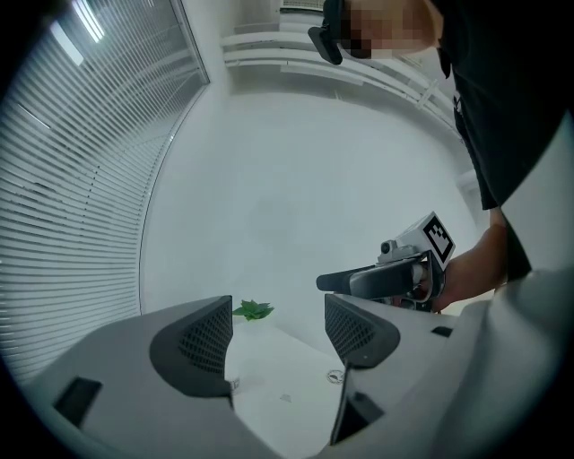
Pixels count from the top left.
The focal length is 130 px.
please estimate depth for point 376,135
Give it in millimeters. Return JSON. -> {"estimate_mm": 956}
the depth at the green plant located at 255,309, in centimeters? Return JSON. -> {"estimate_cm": 55.1}
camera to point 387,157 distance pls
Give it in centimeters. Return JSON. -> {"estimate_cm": 91.9}
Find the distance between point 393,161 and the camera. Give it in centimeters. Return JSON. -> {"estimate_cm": 91.3}
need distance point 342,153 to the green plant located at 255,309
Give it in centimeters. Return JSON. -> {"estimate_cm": 114.7}
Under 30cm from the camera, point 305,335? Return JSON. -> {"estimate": false}
